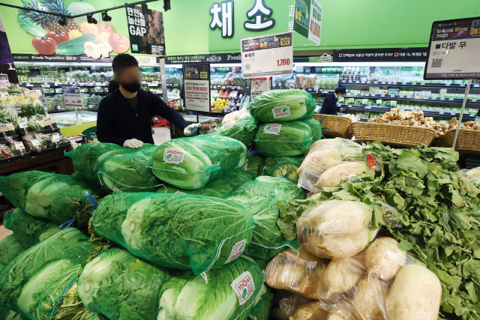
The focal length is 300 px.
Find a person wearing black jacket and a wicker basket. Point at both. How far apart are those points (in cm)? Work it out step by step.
Person wearing black jacket: at (133, 109), depth ≈ 235.9 cm
Wicker basket: at (393, 134), depth ≈ 236.8 cm
Offset in the image plane ≈ 203.4 cm
Depth offset = 236.8 - 235.9 = 0.9 cm
Distance = √(offset in the image plane² + depth offset²) = √(203.4² + 0.9²) = 203.4 cm
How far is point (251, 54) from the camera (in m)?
2.727
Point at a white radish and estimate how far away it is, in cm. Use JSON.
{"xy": [341, 276], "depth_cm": 101.9}
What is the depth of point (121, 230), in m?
1.028
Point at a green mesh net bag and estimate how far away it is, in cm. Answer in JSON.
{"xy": [175, 228], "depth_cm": 94.1}
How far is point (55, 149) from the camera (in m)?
3.276
